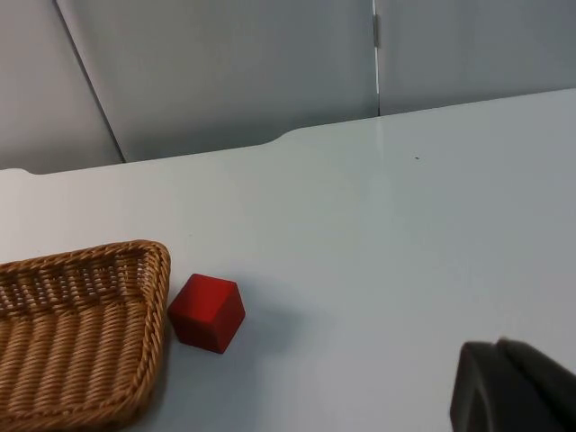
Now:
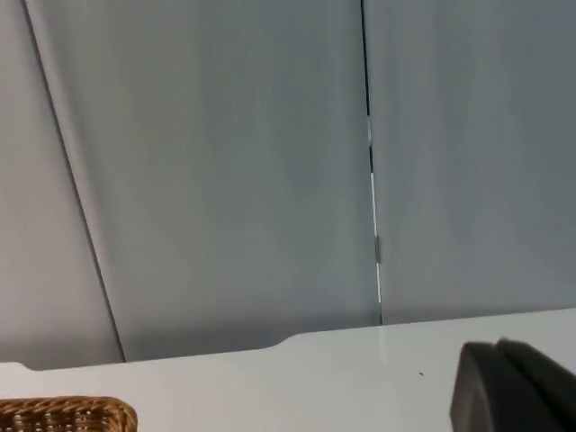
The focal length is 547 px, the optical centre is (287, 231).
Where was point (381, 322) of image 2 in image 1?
[378, 113]
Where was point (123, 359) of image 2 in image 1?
[123, 162]
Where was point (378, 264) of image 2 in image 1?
[376, 48]
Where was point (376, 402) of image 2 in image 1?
[372, 185]
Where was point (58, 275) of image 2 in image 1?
[41, 76]
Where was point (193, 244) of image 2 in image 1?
[178, 35]
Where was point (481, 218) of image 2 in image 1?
out of view
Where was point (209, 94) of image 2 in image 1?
out of view
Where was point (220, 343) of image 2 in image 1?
[217, 142]
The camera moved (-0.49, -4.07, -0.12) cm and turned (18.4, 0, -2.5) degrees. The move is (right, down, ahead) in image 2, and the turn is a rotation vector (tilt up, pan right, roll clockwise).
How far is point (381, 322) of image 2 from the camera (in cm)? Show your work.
Same point in image 1: (378, 113)
Lens distortion: small
Corrected for the turn = (378, 113) rotated by (-18.4, 0, 2.5) degrees = (378, 295)
Disparity in y = 295 − 322 = -27 px
Pixels from centre = 295 − 231 = 64 px
Depth = (focal length × move down − pixels from centre × move ahead) ÷ disparity = (547 × (-4.07) − 64 × (-0.12)) ÷ (-27) = (-2226.29 − (-7.68)) ÷ (-27) = -2218.61 ÷ (-27) = 82.2 cm
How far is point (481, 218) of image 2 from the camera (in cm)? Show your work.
Same point in image 1: out of view, so can't triangulate
Depth by eye ≈ 75.7 cm
